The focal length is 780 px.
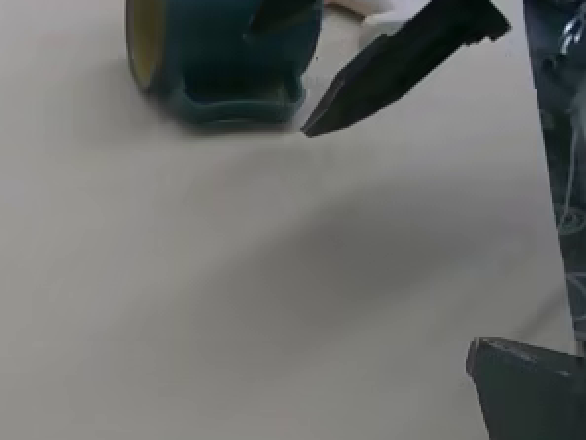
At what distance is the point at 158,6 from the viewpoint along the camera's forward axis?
43.6 centimetres

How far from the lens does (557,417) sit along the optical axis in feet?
0.284

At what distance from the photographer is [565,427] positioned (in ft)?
0.279

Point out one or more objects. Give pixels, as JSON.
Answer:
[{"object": "dark teal-blue mug", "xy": [218, 28]}]

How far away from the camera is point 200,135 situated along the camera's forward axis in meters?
0.461

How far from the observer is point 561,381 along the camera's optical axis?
0.087 meters

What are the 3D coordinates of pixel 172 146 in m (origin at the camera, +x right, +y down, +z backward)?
(-0.069, -0.041, -0.447)

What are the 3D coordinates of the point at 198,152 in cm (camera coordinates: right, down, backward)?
(-5.5, -3.8, -44.7)

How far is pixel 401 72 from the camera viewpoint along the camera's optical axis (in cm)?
36.3

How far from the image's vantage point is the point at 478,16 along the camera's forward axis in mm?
351

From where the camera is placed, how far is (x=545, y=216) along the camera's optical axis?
0.465m
